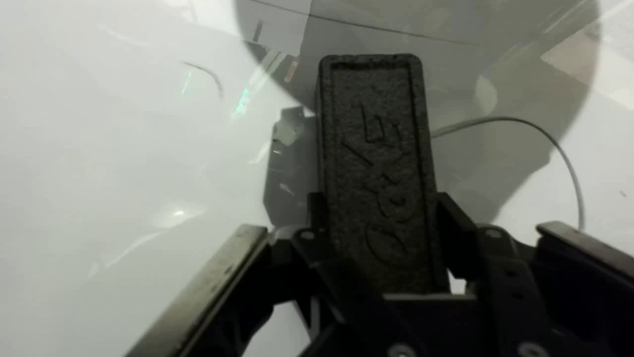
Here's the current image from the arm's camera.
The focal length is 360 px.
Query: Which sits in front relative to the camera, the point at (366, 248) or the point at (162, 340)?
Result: the point at (162, 340)
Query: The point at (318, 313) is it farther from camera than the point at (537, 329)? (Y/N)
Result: Y
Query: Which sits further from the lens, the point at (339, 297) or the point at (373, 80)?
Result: the point at (373, 80)
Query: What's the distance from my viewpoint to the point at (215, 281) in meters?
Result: 0.098 m
